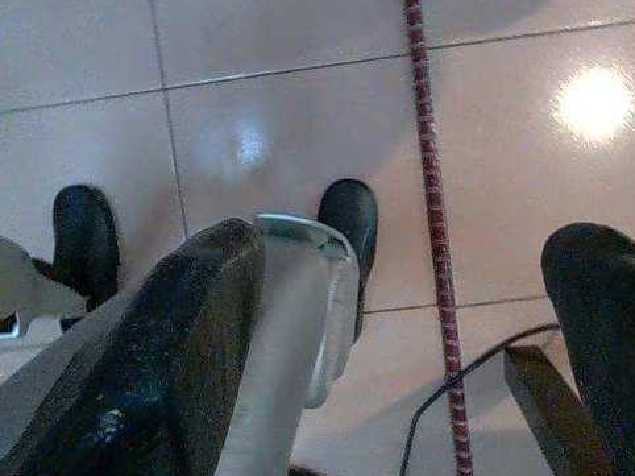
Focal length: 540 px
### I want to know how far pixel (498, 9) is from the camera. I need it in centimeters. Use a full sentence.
The depth of pixel (498, 9) is 57.2 cm.

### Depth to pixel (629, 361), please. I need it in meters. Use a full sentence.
Relative to the camera, pixel (629, 361) sits at a depth of 0.069 m.

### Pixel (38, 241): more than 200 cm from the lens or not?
no

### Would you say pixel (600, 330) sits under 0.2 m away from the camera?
yes

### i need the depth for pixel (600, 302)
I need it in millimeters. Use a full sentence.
In camera coordinates, pixel (600, 302) has a depth of 77 mm.

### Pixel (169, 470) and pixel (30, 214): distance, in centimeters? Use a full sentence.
The 3D distance between pixel (169, 470) and pixel (30, 214) comes to 71.6 cm.

